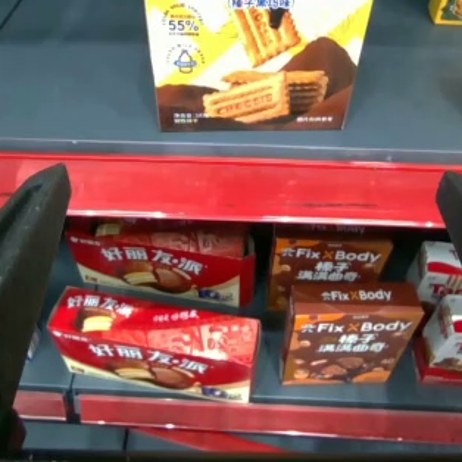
Q1. would the brown box located at (350, 321) be more than 30 cm across
Reply YES or NO.
A1. NO

Q2. How far back from the lens is the brown box located at (350, 321)? Roughly is fine. Tell me briefly.
A2. That's 51 cm.

